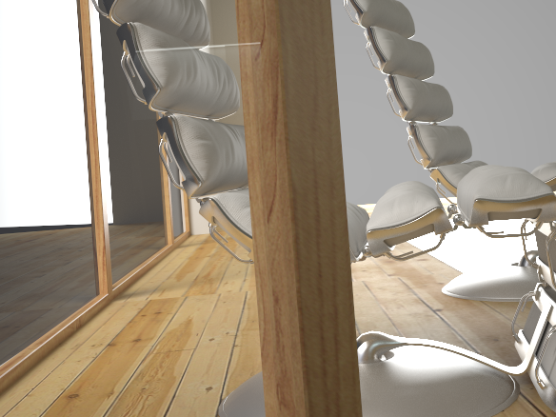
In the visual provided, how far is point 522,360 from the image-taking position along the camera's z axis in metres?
1.58

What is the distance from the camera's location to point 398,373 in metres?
1.45

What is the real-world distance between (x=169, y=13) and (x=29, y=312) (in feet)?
0.88

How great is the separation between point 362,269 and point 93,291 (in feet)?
8.79

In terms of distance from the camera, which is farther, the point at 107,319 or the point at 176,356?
the point at 176,356

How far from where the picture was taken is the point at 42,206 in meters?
0.63

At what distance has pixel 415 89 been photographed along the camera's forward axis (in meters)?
2.45

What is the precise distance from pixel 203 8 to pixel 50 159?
20 cm

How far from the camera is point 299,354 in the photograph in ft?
2.66

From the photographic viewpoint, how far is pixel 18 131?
2.03 feet

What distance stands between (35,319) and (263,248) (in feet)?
0.76

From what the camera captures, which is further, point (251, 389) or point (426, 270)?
point (426, 270)

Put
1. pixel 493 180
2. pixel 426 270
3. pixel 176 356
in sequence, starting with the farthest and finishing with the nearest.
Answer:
pixel 426 270
pixel 493 180
pixel 176 356

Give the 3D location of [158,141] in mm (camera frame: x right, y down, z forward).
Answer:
(-99, -56, 707)

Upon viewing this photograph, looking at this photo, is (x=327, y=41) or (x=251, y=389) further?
(x=327, y=41)

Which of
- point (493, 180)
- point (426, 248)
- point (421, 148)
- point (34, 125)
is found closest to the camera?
point (34, 125)

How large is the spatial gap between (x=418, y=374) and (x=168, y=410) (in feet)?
2.67

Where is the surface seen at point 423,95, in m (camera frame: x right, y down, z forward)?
(0.44, -0.34, 2.49)

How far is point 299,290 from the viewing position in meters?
0.81

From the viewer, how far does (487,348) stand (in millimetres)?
1818

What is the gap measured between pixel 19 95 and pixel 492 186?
816mm

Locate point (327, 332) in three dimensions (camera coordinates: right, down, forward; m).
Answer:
(0.05, 0.12, 0.83)

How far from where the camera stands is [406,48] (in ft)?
8.32
